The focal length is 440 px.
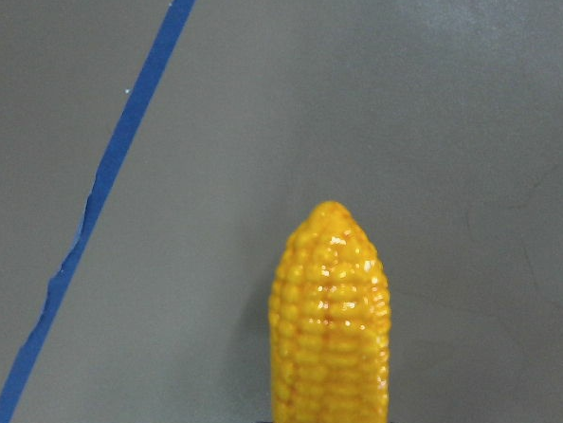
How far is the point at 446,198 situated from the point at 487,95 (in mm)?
48

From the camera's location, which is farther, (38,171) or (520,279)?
(38,171)

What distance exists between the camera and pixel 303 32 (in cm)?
19.6

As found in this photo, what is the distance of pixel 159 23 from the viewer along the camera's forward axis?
20.4cm

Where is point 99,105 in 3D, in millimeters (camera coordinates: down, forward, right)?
(-51, 210, -87)

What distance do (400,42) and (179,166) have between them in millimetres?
115

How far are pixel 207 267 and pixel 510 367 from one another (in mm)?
144

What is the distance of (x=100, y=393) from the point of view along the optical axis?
21.9cm

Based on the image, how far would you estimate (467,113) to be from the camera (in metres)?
0.189

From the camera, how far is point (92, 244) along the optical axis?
215 mm

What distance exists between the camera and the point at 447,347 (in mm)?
196

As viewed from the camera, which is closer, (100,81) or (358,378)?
(358,378)

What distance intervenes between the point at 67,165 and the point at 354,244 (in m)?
0.152

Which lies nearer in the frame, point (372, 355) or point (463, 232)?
point (372, 355)

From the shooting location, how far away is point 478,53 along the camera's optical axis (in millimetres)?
187

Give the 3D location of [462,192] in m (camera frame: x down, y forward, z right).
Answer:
(-0.009, 0.192, 0.080)

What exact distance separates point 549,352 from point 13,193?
0.262 metres

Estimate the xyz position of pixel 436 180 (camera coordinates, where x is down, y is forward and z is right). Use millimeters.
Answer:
(-14, 193, 69)

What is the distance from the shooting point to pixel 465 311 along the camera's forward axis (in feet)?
0.638

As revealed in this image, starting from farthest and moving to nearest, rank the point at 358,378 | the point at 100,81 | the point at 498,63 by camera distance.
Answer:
1. the point at 100,81
2. the point at 498,63
3. the point at 358,378

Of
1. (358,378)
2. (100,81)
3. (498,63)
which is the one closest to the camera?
(358,378)

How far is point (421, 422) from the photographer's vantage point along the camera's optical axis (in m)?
0.199

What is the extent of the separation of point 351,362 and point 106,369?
0.143 m
